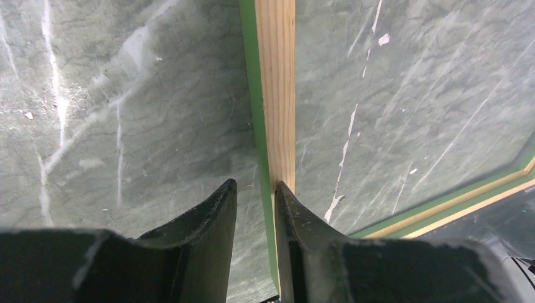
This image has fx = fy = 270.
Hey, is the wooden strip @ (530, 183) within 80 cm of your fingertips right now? yes
